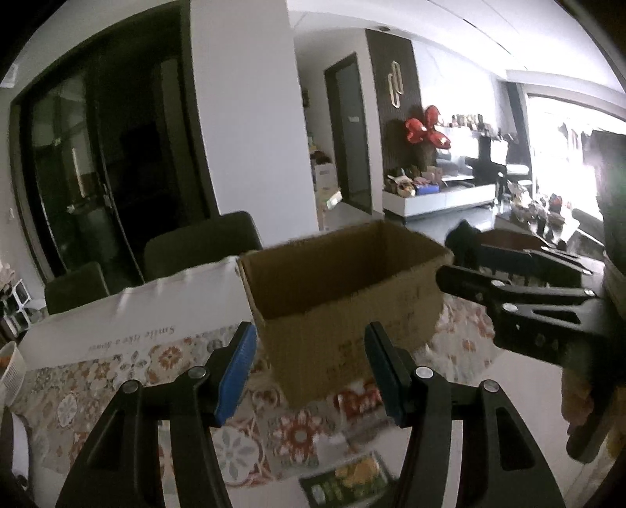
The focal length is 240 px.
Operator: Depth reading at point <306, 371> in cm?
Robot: 23.3 cm.
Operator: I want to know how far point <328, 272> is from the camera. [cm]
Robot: 36.2 cm.
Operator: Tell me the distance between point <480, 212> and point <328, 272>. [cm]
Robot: 342.6 cm.
